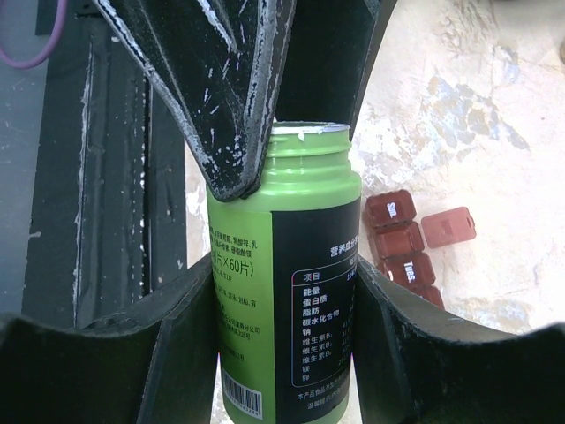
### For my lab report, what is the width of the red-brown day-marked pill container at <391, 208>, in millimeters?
About 41 millimeters

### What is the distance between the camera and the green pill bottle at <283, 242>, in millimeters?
About 93 millimeters

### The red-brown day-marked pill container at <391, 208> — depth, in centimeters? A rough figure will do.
About 30 centimeters

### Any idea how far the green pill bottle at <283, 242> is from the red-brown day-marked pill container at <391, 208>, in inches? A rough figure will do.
About 9 inches

